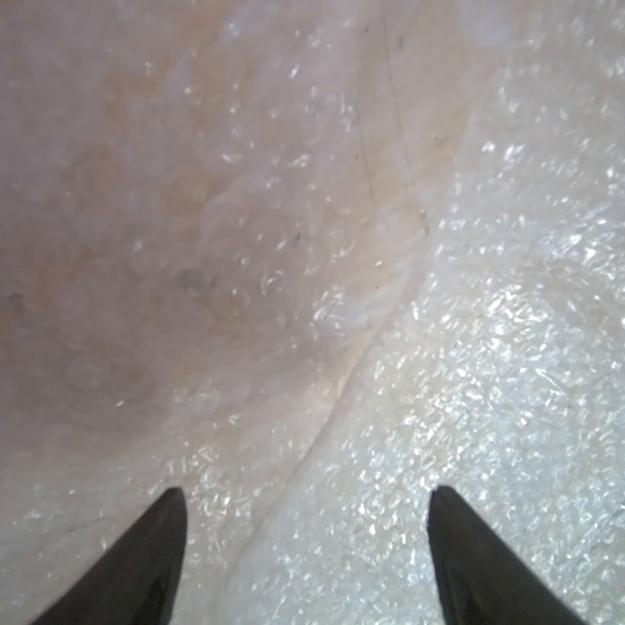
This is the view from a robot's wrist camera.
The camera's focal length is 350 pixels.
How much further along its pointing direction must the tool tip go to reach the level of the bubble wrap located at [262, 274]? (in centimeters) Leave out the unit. 3.5
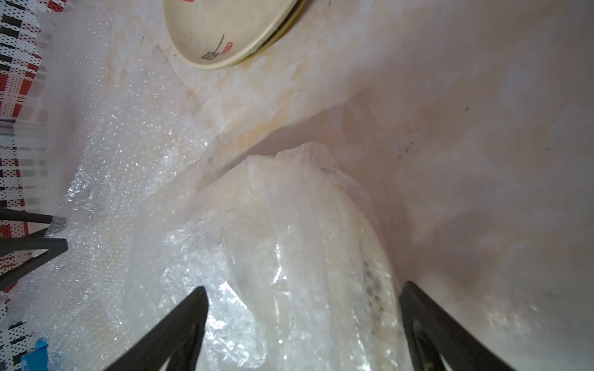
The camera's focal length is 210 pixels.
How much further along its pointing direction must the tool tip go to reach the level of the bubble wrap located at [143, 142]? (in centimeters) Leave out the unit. 16.5
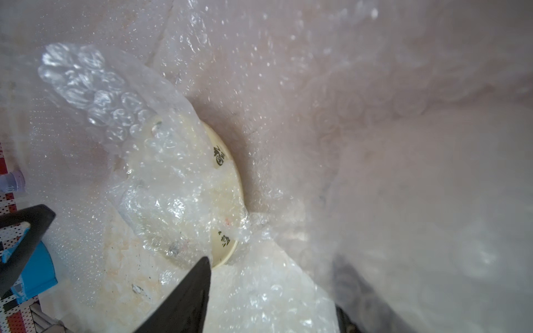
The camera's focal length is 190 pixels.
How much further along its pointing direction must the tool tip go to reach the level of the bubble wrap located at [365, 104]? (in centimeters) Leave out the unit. 6.7
